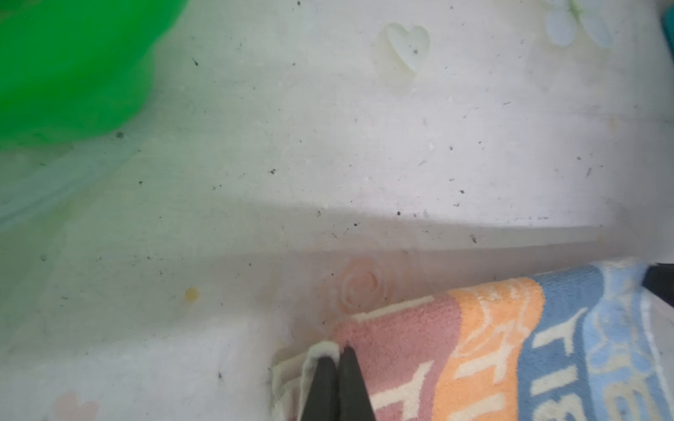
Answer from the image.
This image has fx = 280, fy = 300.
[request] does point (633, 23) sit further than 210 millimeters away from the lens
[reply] yes
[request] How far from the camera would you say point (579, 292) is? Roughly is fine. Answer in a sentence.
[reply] From the viewpoint of this photo, point (579, 292) is 177 millimeters away.
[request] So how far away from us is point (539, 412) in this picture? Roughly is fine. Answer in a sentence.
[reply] Point (539, 412) lies at roughly 169 millimeters from the camera.
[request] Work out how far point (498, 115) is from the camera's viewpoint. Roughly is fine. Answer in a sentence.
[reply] Point (498, 115) appears at a camera distance of 209 millimeters.
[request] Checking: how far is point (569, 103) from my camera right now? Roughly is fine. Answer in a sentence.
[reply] Point (569, 103) has a depth from the camera of 235 millimeters.
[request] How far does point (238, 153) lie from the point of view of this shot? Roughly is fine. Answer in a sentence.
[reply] The z-distance from the camera to point (238, 153) is 150 millimeters.
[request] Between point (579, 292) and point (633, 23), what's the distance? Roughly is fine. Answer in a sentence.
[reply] As the crow flies, point (579, 292) to point (633, 23) is 284 millimeters.
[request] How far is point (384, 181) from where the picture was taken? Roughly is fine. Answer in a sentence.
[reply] The picture puts point (384, 181) at a depth of 174 millimeters.
